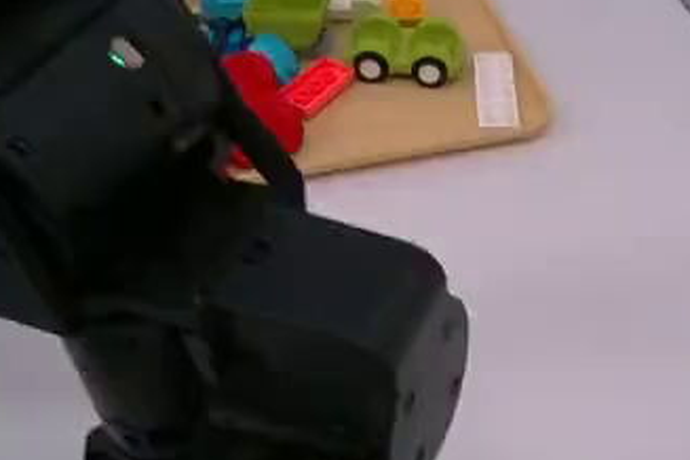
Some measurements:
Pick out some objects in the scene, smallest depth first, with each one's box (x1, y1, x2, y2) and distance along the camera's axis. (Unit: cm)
- red toy: [224, 51, 304, 169], 62.3 cm
- green toy car: [350, 13, 466, 89], 65.6 cm
- red toy: [281, 57, 354, 120], 65.8 cm
- blue toy block: [249, 34, 302, 84], 65.9 cm

